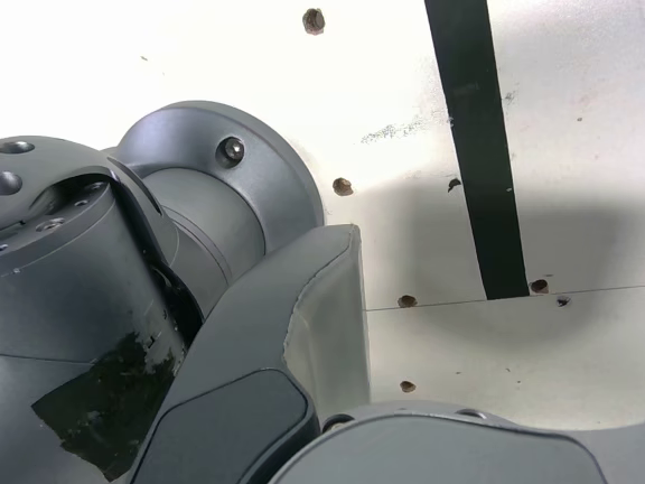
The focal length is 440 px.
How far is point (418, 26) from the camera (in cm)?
15.5
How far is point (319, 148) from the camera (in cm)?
19.1
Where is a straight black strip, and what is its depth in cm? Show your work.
Location: (478, 156)
Edge pixels: (456, 152), (507, 142)
Size in pixels = √((507 - 456)² + (152 - 142)²) = 52 px
Physical size ≈ 2.0 cm
Distance = focal length × physical size / size in pixels = 440 × 2.0 / 52 = 16.9 cm
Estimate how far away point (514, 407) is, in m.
0.258
